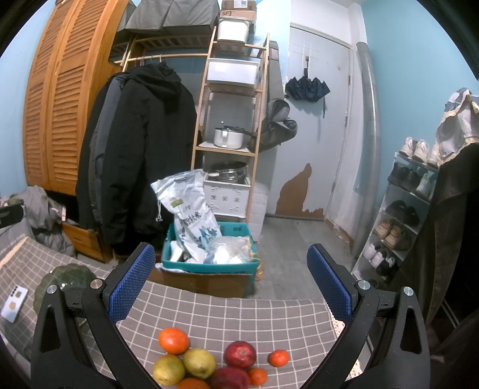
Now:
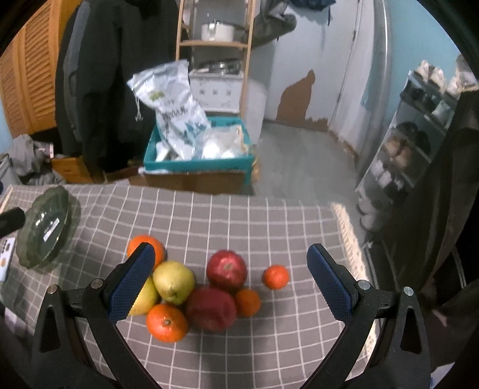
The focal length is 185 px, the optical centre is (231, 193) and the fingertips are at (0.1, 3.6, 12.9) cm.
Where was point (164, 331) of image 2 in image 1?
out of view
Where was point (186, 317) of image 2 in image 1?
[210, 387]
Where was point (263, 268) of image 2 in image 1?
[269, 353]
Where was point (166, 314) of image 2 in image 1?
[195, 384]
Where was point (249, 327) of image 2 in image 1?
out of view
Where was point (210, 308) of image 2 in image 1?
[231, 381]
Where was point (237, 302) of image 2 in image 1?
[250, 376]
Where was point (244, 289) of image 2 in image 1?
[254, 367]
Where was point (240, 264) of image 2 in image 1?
[252, 351]
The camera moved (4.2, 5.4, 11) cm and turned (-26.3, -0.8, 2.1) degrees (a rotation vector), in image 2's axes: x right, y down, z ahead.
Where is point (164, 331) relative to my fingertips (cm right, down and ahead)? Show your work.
Same point in image 1: out of view, so can't triangulate
Estimated depth ~ 18.8 cm
Right of the camera ~ -9.1 cm
Down from the camera ~ 18.8 cm
From the fingertips = (right, down, depth) - fingertips = (-9.1, 18.8, 18.8) - (0.1, 3.6, 12.9) = (-9.2, 15.2, 5.9) cm
Between the fingers? no
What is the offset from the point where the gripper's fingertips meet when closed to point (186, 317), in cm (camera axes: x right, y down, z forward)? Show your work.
Same point in image 1: (210, 387)
Lens distortion: too large to triangulate
Estimated depth ~ 23.4 cm
Right of the camera ~ -7.1 cm
Down from the camera ~ 19.3 cm
From the fingertips = (right, down, depth) - fingertips = (-7.1, 19.3, 23.4) - (0.1, 3.6, 12.9) = (-7.2, 15.7, 10.5) cm
Between the fingers? no
